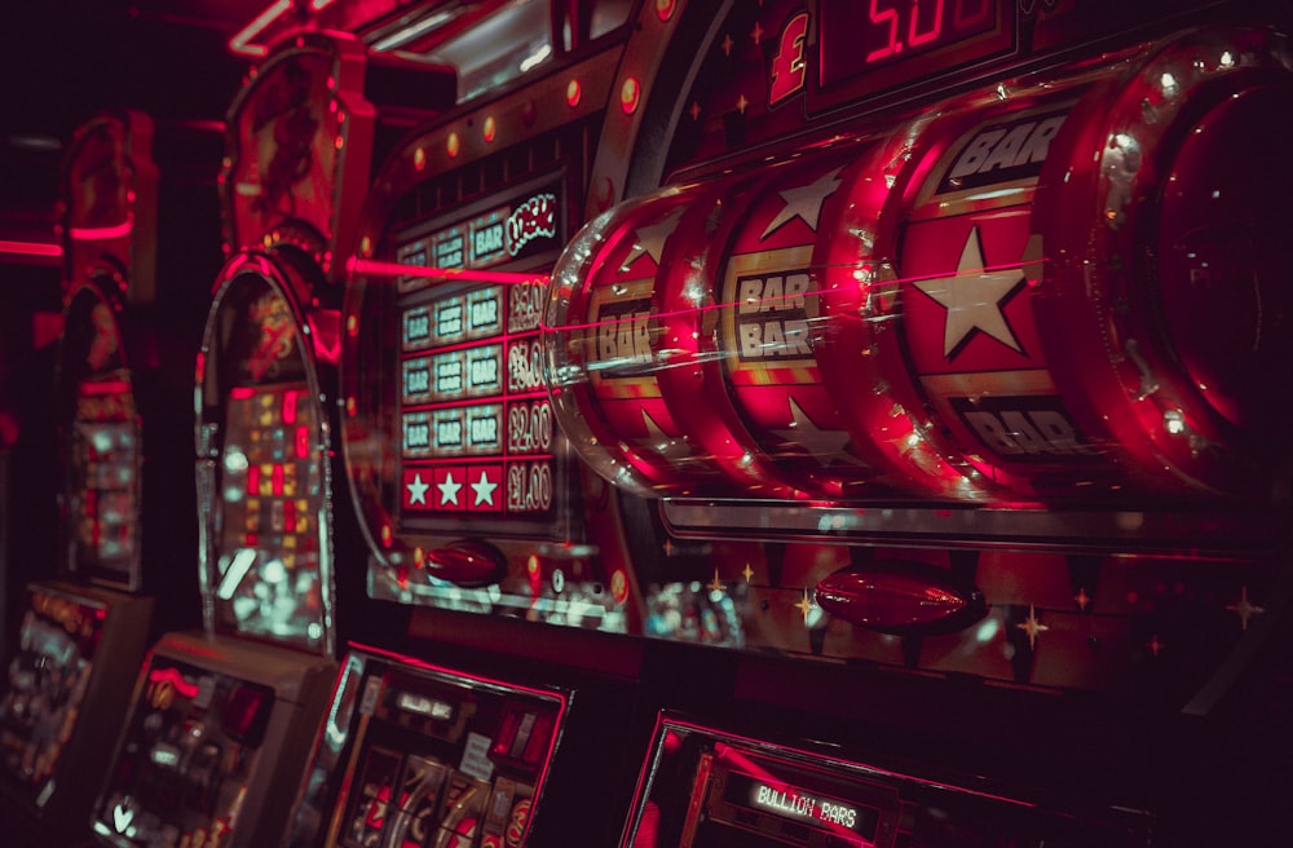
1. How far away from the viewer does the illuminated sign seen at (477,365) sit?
Approx. 178.3 cm
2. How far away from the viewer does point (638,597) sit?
Approx. 156.2 cm
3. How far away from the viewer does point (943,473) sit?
Approx. 125.0 cm
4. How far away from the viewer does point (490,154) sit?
Approx. 177.4 cm
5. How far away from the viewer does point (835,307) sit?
Approx. 123.7 cm
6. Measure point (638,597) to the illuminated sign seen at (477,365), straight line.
Approx. 33.8 cm
